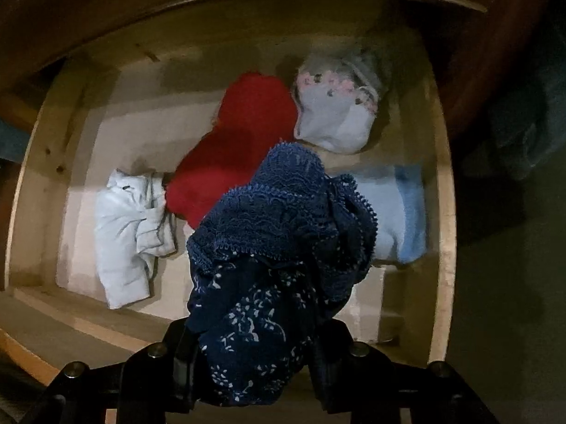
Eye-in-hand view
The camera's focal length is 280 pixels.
width of the blue cloth at (280, 252)? Round it.
~5 centimeters

